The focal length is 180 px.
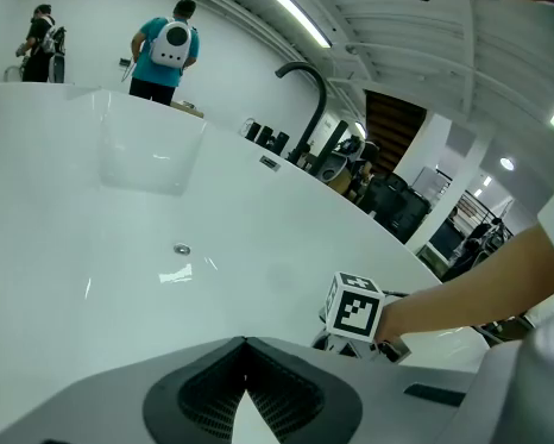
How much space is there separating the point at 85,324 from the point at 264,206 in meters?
0.588

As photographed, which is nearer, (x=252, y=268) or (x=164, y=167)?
(x=252, y=268)

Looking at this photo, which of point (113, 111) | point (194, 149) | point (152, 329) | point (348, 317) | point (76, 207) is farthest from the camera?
point (194, 149)

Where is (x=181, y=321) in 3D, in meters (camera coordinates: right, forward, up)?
(-0.245, 0.379, -0.259)

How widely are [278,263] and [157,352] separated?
1.298ft

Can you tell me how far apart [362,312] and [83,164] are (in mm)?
1025

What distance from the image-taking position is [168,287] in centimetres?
44.2

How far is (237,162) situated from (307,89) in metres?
4.502

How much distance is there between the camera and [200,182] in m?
0.879

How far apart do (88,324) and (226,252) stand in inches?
19.23

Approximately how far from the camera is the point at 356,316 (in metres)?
0.206

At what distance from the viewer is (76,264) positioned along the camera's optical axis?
0.295m

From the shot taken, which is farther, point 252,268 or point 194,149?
point 194,149

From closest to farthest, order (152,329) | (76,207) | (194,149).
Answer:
(152,329), (76,207), (194,149)

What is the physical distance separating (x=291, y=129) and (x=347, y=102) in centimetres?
159.7

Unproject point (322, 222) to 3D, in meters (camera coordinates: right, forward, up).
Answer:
(0.116, 0.464, 0.001)

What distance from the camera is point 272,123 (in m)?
3.946

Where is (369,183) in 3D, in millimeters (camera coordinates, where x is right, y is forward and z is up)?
(1186, 2290, 506)

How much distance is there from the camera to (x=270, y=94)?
3.531 m

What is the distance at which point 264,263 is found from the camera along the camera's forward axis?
0.543 metres

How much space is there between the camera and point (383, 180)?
2117 mm

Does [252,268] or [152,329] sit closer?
[152,329]

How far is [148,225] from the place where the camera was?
60.5cm
